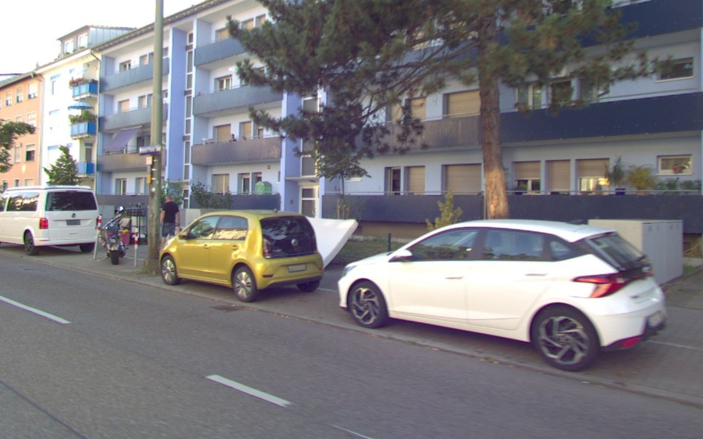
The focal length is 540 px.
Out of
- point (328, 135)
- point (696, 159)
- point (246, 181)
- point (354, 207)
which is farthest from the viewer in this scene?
point (246, 181)

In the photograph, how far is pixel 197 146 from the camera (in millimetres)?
30315

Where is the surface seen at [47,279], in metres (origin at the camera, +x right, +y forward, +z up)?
(-6.46, 11.14, -1.25)

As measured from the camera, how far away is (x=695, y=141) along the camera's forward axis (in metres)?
16.2

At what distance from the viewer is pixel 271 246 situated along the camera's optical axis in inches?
350

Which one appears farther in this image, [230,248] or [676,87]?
[676,87]

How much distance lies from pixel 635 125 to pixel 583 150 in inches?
82.7

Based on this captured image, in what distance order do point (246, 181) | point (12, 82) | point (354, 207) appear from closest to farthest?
point (354, 207) < point (246, 181) < point (12, 82)

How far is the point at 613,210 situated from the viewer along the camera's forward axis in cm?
1653

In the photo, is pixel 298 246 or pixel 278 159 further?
pixel 278 159

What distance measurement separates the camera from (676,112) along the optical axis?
15455 mm

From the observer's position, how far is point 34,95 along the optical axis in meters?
45.4

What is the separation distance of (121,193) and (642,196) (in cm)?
3312

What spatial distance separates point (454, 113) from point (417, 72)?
7747 mm

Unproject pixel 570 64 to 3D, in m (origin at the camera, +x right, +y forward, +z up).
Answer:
(3.67, 9.23, 2.54)

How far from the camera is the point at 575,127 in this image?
17.1 metres

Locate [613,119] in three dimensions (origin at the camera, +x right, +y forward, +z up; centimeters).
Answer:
(772, 1647, 291)

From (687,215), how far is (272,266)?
1238cm

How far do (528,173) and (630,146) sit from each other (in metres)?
3.30

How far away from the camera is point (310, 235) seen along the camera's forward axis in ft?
31.2

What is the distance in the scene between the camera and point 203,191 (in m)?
30.8

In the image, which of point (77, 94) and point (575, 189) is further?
point (77, 94)

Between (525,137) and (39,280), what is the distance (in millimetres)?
14670
